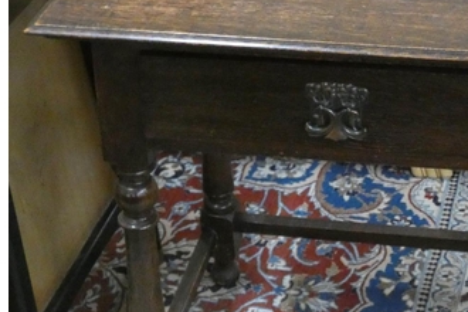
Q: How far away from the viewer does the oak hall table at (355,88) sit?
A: 2.10 m
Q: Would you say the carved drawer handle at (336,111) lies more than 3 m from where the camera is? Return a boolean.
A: False
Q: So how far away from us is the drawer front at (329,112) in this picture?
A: 2.11 m
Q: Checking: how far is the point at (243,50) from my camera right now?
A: 2.05 m
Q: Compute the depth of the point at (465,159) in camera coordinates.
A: 2.12 m
